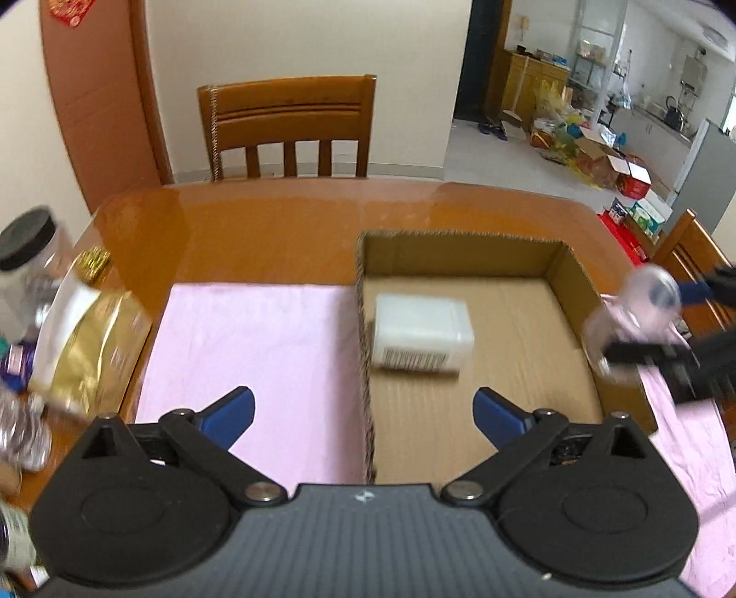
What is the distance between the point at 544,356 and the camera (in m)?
0.32

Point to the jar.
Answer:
[636,306]

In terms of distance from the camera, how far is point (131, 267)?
37.9 centimetres

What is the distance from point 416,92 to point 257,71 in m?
0.89

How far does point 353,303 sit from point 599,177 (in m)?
3.13

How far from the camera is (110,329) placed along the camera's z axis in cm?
25.3

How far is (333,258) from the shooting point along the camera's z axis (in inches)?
15.97

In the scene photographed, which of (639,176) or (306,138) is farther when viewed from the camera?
(639,176)

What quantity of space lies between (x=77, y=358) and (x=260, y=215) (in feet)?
1.02

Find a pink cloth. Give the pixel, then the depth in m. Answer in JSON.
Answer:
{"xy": [258, 341], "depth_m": 0.322}

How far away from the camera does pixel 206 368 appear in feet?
0.98

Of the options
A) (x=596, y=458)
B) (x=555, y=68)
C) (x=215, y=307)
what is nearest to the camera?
(x=596, y=458)

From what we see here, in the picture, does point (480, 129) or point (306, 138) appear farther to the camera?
point (480, 129)

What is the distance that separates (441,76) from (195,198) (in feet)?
5.61

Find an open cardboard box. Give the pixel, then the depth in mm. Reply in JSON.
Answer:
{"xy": [574, 276], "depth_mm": 334}

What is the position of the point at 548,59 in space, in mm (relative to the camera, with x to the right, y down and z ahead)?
(1935, -2627, 2481)

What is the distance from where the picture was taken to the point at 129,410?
0.26 meters

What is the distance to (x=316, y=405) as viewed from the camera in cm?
28.6

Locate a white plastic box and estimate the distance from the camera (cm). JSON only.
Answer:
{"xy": [422, 334], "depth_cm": 26.9}

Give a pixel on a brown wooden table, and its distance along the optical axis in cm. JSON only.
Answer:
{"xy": [285, 226], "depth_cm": 44.2}

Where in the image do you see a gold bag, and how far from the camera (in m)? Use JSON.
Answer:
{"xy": [92, 350], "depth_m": 0.235}

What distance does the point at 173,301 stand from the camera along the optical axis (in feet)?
1.13

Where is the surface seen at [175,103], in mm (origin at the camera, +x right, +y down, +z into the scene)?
(-1095, -1200, 1501)
